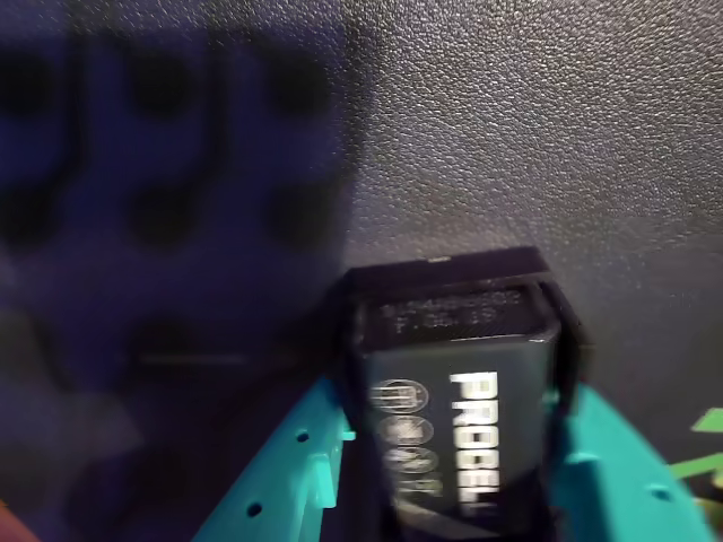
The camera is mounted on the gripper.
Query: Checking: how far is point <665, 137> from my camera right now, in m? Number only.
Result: 0.093
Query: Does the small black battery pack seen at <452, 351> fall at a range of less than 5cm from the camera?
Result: no
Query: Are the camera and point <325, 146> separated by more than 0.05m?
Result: yes
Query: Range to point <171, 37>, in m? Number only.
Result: 0.082
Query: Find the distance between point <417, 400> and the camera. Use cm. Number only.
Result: 8.9
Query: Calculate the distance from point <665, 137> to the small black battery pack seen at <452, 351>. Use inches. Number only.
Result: 2.9
